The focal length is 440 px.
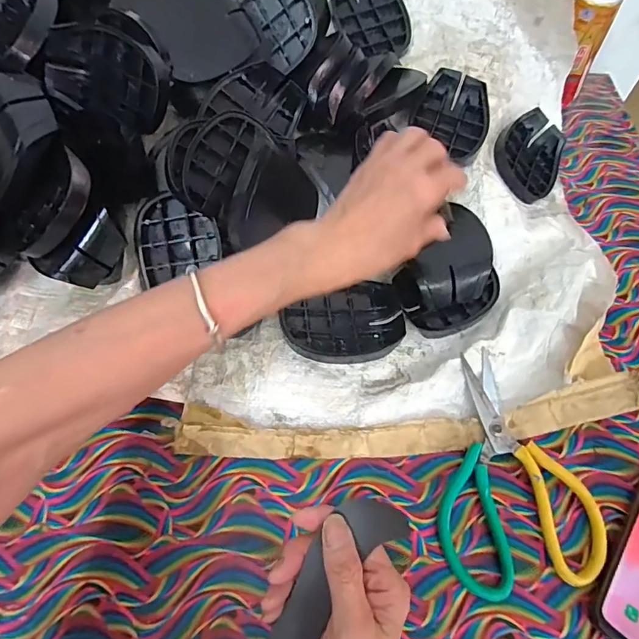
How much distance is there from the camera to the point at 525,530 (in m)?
0.355

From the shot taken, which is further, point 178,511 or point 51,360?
point 178,511

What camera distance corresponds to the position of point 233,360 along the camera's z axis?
1.379 feet

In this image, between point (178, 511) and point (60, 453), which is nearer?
point (60, 453)

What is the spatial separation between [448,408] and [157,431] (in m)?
0.260

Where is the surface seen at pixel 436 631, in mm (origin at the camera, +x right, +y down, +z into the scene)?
(86, 226, 329)

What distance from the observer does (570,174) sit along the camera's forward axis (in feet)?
1.785

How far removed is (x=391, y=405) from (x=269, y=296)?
0.573 ft

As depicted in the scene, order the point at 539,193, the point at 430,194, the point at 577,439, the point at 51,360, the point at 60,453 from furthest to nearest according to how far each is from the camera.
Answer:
the point at 539,193, the point at 577,439, the point at 430,194, the point at 60,453, the point at 51,360

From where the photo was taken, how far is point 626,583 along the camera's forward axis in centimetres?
32.8

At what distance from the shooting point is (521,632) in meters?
0.326

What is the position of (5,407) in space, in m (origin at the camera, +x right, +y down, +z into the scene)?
(-0.149, 0.041, 0.218)

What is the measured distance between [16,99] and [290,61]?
0.273m

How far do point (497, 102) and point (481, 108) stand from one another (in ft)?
0.166

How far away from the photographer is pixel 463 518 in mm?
363

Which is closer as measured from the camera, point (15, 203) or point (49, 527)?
point (49, 527)

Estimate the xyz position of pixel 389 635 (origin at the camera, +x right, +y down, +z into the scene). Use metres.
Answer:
(0.043, 0.189, 0.274)

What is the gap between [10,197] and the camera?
0.395 metres

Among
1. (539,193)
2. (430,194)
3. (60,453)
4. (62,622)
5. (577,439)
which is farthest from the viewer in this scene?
(539,193)

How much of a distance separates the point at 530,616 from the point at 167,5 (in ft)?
1.966

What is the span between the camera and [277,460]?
383mm

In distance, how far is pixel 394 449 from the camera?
14.87 inches

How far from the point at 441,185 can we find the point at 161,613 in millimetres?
375
